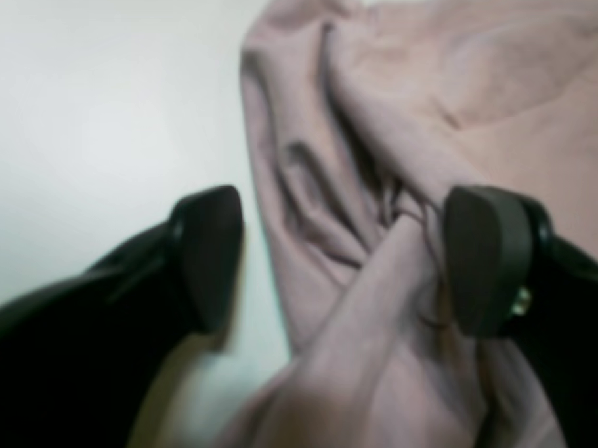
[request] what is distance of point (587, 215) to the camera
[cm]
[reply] 19.7 centimeters
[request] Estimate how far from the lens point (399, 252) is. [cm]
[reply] 10.8 centimeters
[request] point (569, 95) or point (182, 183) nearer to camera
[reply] point (182, 183)
